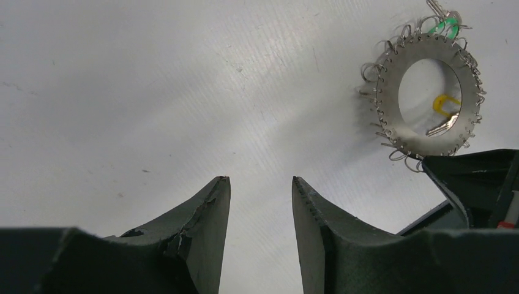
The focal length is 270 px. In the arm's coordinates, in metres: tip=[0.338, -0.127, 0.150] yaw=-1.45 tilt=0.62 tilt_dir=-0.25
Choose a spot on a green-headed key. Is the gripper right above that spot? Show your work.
Green-headed key: pixel (450, 26)
Going straight down, the gripper lands at: (229, 129)
Gap right in the image ≈ 0.246 m
Gap up in the image ≈ 0.105 m
Image right, in the arm's axes = (cos(yaw), sin(yaw)) = (cos(-1.45), sin(-1.45)) = (0.121, -0.993)
Image up, in the arm's axes = (-sin(yaw), cos(yaw)) = (0.993, 0.121)
Move = gap right × image right + gap up × image up = 0.246 × (0.121, -0.993) + 0.105 × (0.993, 0.121) = (0.134, -0.232) m
New position = tip + move = (0.338, -0.127) + (0.134, -0.232) = (0.472, -0.359) m
Distance to move = √(0.134² + (-0.232)²) = 0.268 m
Lined up (within 0.02 m)? 0.268 ≥ 0.02, so no
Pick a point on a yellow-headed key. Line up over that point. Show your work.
Yellow-headed key: pixel (445, 104)
Going straight down, the gripper lands at: (229, 129)
Gap right in the image ≈ 0.263 m
Gap up in the image ≈ 0.018 m
Image right, in the arm's axes = (cos(yaw), sin(yaw)) = (cos(-1.45), sin(-1.45)) = (0.121, -0.993)
Image up, in the arm's axes = (-sin(yaw), cos(yaw)) = (0.993, 0.121)
Move = gap right × image right + gap up × image up = 0.263 × (0.121, -0.993) + 0.018 × (0.993, 0.121) = (0.050, -0.259) m
New position = tip + move = (0.338, -0.127) + (0.050, -0.259) = (0.388, -0.386) m
Distance to move = √(0.050² + (-0.259)²) = 0.264 m
Lined up before the move (within 0.02 m)? 0.264 ≥ 0.02, so no
